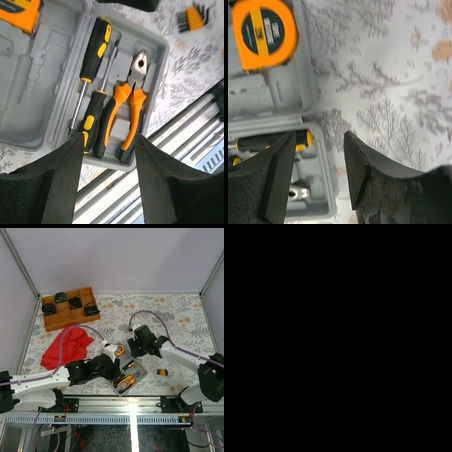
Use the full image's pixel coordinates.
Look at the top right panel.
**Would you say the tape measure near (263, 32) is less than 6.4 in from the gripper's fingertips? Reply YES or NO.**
YES.

